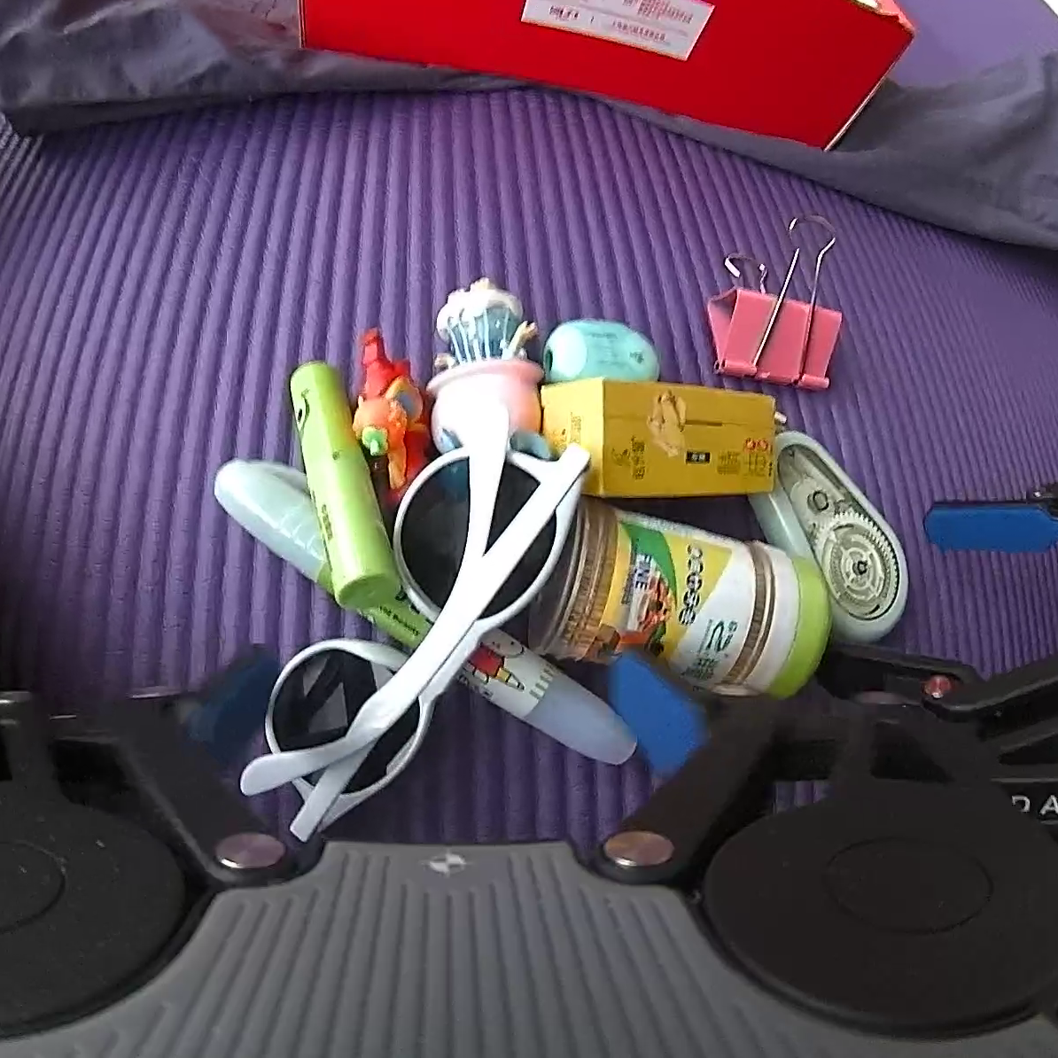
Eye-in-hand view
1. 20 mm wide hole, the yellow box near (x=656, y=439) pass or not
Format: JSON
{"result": false}
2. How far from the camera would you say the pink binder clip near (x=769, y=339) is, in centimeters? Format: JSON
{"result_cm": 22.8}
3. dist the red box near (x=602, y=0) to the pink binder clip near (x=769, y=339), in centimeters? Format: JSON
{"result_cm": 16.6}
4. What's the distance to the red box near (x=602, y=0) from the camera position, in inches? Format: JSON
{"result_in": 8.9}
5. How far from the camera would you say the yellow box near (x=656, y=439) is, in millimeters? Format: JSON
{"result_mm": 175}
